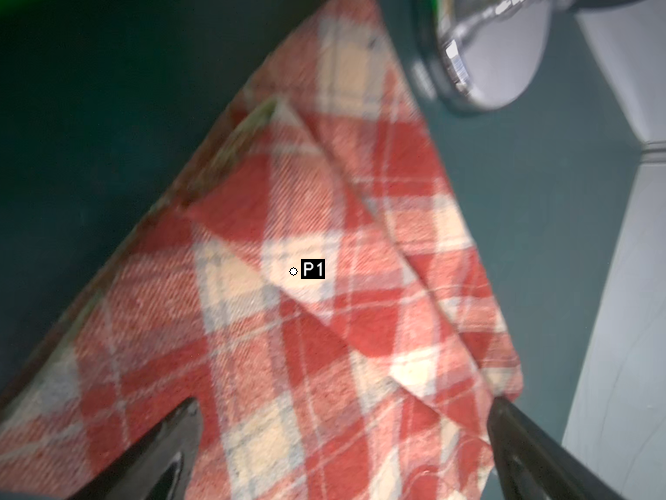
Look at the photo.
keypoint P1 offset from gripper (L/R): left 3 centimeters
